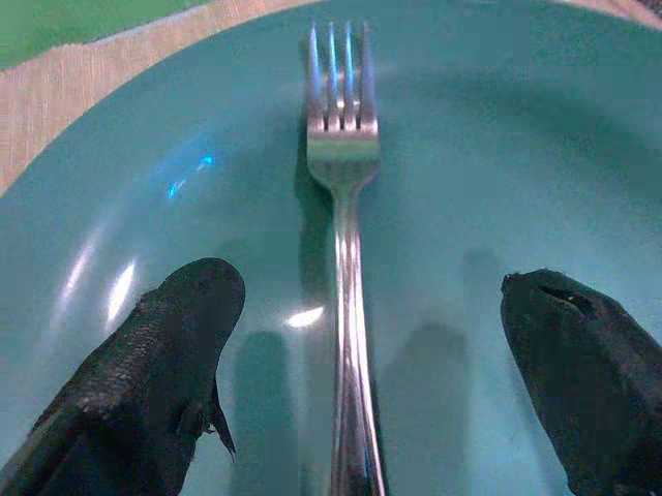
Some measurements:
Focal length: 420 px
The image puts the metal fork at (347, 310) at a depth of 11.3 cm.
The surface at (531, 293) sits 8.8 cm from the camera.
The Euclidean distance from the surface at (144, 314) to the metal fork at (347, 310) measures 5.5 cm.
In camera coordinates, the surface at (270, 33) has a depth of 14.5 cm.
